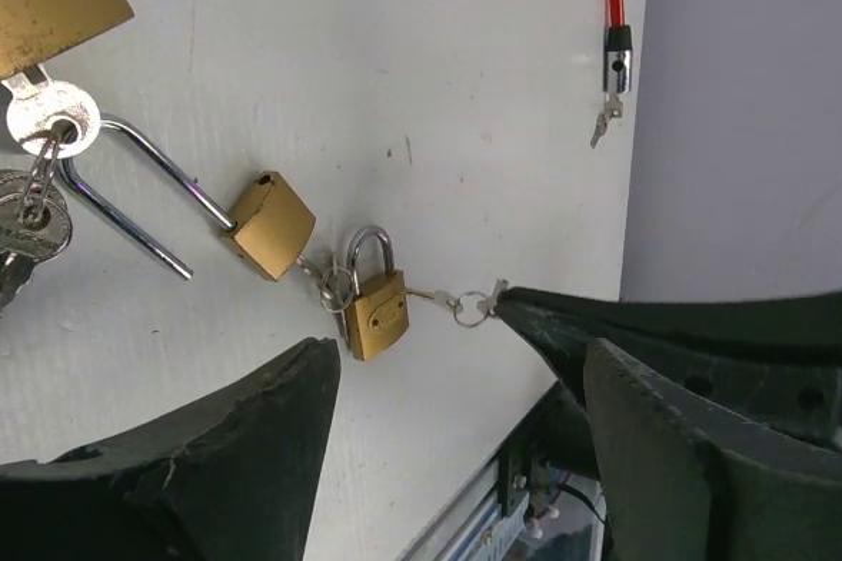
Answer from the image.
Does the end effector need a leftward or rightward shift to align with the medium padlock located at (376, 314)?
left
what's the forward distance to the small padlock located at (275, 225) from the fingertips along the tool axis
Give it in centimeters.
5.6 centimeters
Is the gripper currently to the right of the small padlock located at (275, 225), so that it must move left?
yes
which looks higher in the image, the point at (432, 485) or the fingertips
the fingertips
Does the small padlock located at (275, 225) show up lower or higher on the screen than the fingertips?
higher
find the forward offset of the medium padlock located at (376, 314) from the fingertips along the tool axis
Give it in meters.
0.068 meters
